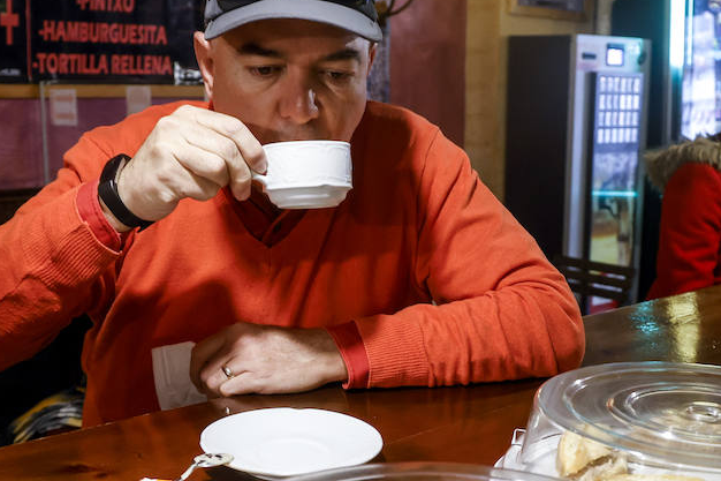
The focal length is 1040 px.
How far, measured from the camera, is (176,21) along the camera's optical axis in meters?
5.13

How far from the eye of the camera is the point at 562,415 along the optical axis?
3.92 ft

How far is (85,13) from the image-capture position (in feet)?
15.8

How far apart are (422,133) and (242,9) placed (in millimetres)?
565

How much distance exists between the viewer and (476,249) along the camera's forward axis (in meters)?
2.10

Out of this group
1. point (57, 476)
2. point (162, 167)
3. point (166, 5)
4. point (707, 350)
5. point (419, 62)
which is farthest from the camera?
point (419, 62)

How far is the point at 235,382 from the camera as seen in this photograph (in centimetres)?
170

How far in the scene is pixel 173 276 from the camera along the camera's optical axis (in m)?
2.02

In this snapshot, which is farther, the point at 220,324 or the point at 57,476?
the point at 220,324

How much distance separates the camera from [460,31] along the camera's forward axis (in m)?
6.44

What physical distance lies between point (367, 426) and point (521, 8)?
206 inches

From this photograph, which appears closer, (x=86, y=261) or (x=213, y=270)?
(x=86, y=261)

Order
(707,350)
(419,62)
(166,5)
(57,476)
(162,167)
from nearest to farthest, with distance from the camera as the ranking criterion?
1. (57,476)
2. (162,167)
3. (707,350)
4. (166,5)
5. (419,62)

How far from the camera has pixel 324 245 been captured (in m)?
2.10

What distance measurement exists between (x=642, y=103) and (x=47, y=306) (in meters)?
5.41

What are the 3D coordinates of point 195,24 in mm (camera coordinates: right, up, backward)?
(-768, 1006, -5087)

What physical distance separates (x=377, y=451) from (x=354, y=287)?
82cm

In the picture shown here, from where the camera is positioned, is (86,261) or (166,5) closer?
(86,261)

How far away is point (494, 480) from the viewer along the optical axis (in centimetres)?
101

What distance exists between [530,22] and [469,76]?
19.9 inches

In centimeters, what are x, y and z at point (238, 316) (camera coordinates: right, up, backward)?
(-23, -15, -204)

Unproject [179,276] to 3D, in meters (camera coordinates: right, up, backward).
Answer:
(-0.34, -0.07, -2.02)

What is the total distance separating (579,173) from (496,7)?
111 cm
